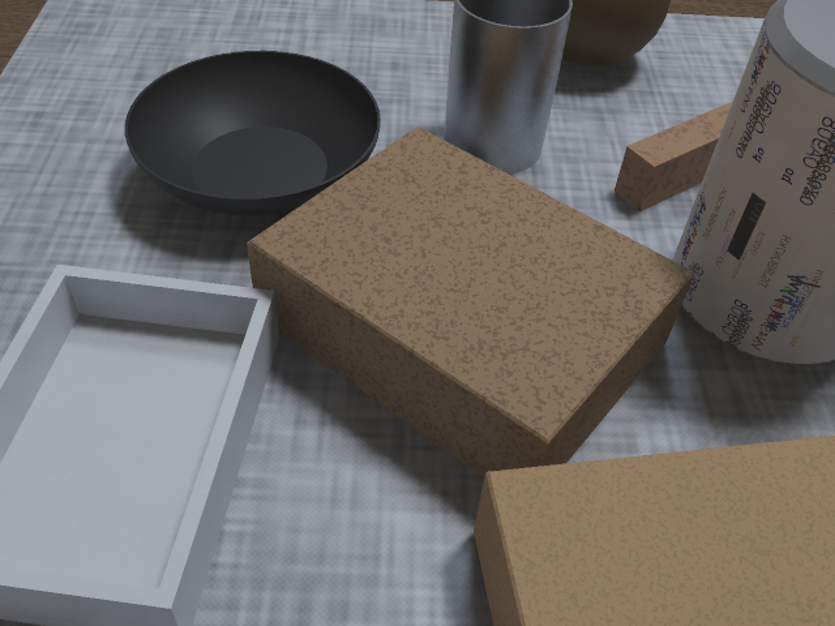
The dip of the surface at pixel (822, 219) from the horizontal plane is 90 deg.
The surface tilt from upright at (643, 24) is 1 deg.
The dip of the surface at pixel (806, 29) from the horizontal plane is 0 deg.
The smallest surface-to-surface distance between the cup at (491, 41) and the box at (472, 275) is 3.1 centimeters.
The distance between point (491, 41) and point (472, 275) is 10.4 centimeters.
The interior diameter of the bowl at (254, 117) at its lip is 9.9 centimeters.
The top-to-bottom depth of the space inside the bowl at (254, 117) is 2.5 centimeters.
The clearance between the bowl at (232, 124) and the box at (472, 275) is 0.9 centimeters.
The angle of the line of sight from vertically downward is 42 deg.
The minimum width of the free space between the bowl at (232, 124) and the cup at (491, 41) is 3.1 centimeters.
